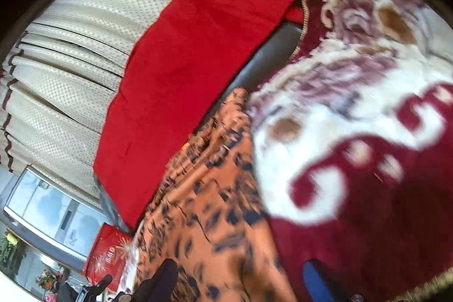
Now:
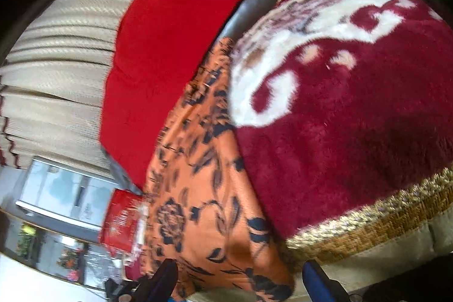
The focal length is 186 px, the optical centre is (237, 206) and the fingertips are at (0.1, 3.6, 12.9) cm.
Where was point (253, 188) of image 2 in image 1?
[292, 287]
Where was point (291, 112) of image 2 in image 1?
[338, 220]
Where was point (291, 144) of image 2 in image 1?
[336, 253]
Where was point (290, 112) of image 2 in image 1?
[336, 219]
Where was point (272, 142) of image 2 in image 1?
[316, 246]
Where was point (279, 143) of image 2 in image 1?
[324, 249]
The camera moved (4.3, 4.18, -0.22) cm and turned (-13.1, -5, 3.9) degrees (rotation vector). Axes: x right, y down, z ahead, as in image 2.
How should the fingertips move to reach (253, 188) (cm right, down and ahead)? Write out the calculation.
Same point in image 1: (292, 287)
Lens distortion: large, but it has little effect on this depth
Without the rotation = (292, 287) rotated by (13.1, 5, -3.9) degrees = (310, 238)
Shift in x = 310 − 253 = 57 px
Pixels from centre = 310 − 237 = 73 px
Depth = (focal length × move right − pixels from centre × move ahead) / shift = (186 × 4.3 − 73 × (-0.22)) / 57 = (799.8 − (-16.06)) / 57 = 815.86 / 57 = 14.3 cm
Right of the camera = (x − centre x) × depth / focal length = (253 − 237) × 14.3 / 186 = 1.2 cm
Down from the camera = (y − centre y) × depth / focal length = (188 − 206) × 14.3 / 186 = -1.4 cm
Offset = (right, down, depth) − fingertips = (1.2, -1.4, 14.3) − (0.1, 3.6, 12.9) = (1.1, -5.0, 1.4) cm
Would closing now pinch that exact spot? no
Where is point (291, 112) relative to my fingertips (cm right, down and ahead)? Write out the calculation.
Same point in image 1: (338, 220)
Lens distortion: large, but it has little effect on this depth
Without the rotation = (338, 220) rotated by (13.1, 5, -3.9) degrees = (361, 169)
Shift in x = 361 − 291 = 70 px
Pixels from centre = 361 − 237 = 124 px
Depth = (focal length × move right − pixels from centre × move ahead) / shift = (186 × 4.3 − 124 × (-0.22)) / 70 = (799.8 − (-27.28)) / 70 = 827.08 / 70 = 11.8 cm
Right of the camera ≈ 3.9 cm
Down from the camera ≈ -6.8 cm
Offset = (right, down, depth) − fingertips = (3.9, -6.8, 11.8) − (0.1, 3.6, 12.9) = (3.8, -10.4, -1.1) cm
Would closing now pinch that exact spot? no
